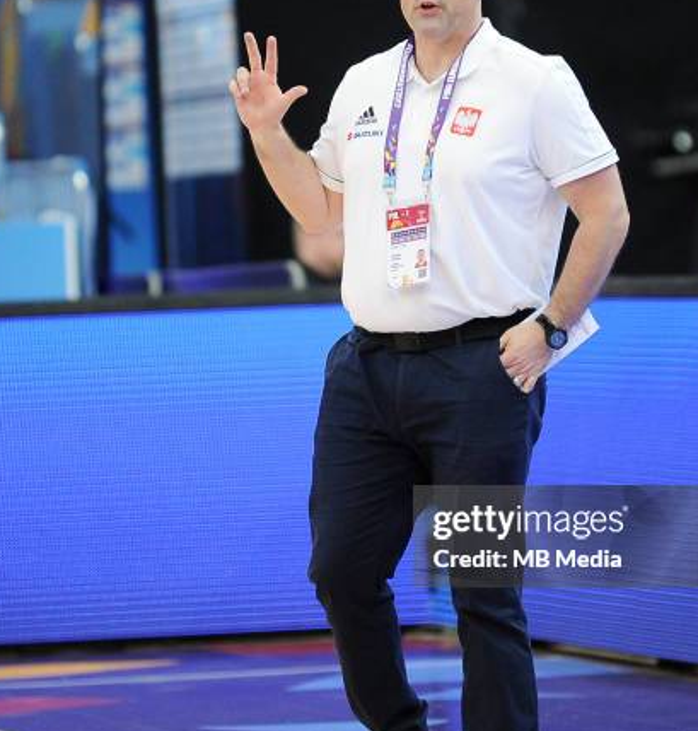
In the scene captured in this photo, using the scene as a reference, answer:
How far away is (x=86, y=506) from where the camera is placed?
624 inches

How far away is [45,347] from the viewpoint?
1583 cm

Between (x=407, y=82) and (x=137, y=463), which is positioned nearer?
(x=407, y=82)

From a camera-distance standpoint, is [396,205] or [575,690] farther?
[575,690]

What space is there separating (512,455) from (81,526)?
5.88 m

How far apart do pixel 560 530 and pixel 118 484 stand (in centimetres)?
305

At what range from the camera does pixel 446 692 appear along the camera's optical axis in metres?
14.2

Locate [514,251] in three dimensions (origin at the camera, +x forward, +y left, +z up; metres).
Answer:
(10.14, -0.34, 0.24)

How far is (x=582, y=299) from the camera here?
10040 mm

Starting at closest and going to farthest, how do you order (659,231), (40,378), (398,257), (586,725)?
(398,257), (586,725), (40,378), (659,231)

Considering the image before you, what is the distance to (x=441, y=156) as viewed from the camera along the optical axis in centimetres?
1009

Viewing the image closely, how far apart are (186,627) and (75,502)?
0.59m

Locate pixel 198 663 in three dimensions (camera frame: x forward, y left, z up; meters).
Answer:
(15.48, 0.48, -0.95)

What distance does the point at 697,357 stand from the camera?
576 inches

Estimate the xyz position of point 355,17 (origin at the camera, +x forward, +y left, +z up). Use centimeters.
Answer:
(3011, -4, 214)

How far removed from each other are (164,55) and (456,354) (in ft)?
54.3

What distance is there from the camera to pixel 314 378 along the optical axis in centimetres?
1609

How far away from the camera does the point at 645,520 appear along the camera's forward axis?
14.7m

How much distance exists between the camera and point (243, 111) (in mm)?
10577

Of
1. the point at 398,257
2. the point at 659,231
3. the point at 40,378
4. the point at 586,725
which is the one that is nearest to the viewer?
the point at 398,257

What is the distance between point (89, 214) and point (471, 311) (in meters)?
14.7

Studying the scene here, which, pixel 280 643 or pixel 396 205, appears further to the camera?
pixel 280 643

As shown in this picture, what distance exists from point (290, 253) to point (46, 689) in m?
16.8
